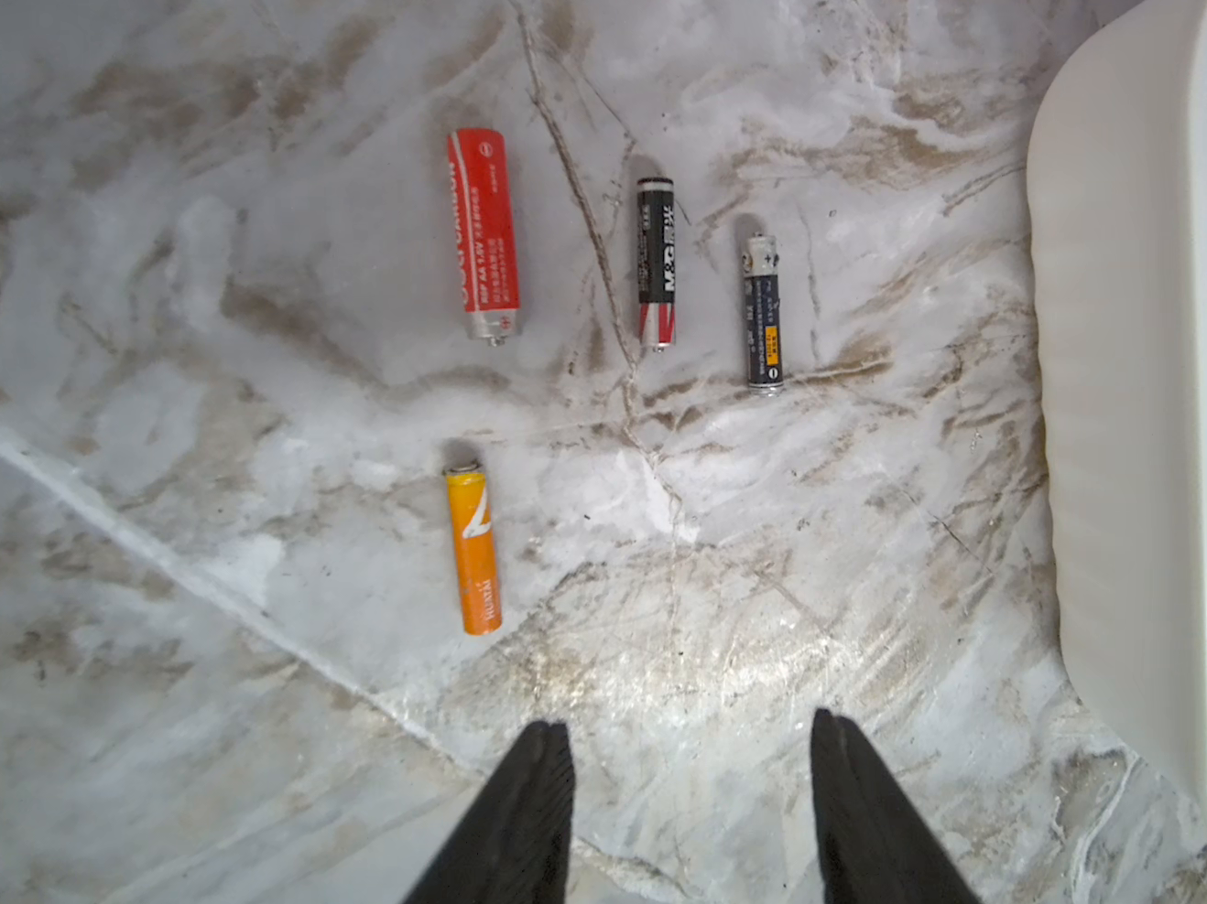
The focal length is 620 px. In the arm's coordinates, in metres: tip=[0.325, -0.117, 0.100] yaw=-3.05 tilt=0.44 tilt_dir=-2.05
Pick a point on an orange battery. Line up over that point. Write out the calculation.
Orange battery: pixel (470, 506)
Where the gripper would land: (619, 552)
Offset right in the picture ≈ -0.040 m
Offset up in the picture ≈ 0.019 m
Picture right, in the arm's axes = (cos(yaw), sin(yaw)) = (cos(-3.05), sin(-3.05)) = (-0.996, -0.091)
Picture up, in the arm's axes = (-sin(yaw), cos(yaw)) = (0.091, -0.996)
Move = offset right × picture right + offset up × picture up = -0.040 × (-0.996, -0.091) + 0.019 × (0.091, -0.996) = (0.042, -0.015) m
New position = tip + move = (0.325, -0.117) + (0.042, -0.015) = (0.367, -0.132) m
Length of the move = √(0.042² + (-0.015)²) = 0.045 m
Already lined up (within 0.02 m)? 0.045 ≥ 0.02, so no
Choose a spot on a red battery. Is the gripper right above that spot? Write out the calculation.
Red battery: pixel (476, 147)
Where the gripper would land: (619, 552)
Offset right in the picture ≈ -0.035 m
Offset up in the picture ≈ 0.103 m
Picture right, in the arm's axes = (cos(yaw), sin(yaw)) = (cos(-3.05), sin(-3.05)) = (-0.996, -0.091)
Picture up, in the arm's axes = (-sin(yaw), cos(yaw)) = (0.091, -0.996)
Move = offset right × picture right + offset up × picture up = -0.035 × (-0.996, -0.091) + 0.103 × (0.091, -0.996) = (0.044, -0.099) m
New position = tip + move = (0.325, -0.117) + (0.044, -0.099) = (0.369, -0.216) m
Length of the move = √(0.044² + (-0.099)²) = 0.108 m
Lined up (within 0.02 m)? 0.108 ≥ 0.02, so no
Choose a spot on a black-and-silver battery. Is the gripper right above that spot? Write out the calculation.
Black-and-silver battery: pixel (756, 251)
Where the gripper would land: (619, 552)
Offset right in the picture ≈ 0.039 m
Offset up in the picture ≈ 0.082 m
Picture right, in the arm's axes = (cos(yaw), sin(yaw)) = (cos(-3.05), sin(-3.05)) = (-0.996, -0.091)
Picture up, in the arm's axes = (-sin(yaw), cos(yaw)) = (0.091, -0.996)
Move = offset right × picture right + offset up × picture up = 0.039 × (-0.996, -0.091) + 0.082 × (0.091, -0.996) = (-0.031, -0.085) m
New position = tip + move = (0.325, -0.117) + (-0.031, -0.085) = (0.294, -0.202) m
Length of the move = √((-0.031)² + (-0.085)²) = 0.090 m
Lined up (within 0.02 m)? 0.090 ≥ 0.02, so no
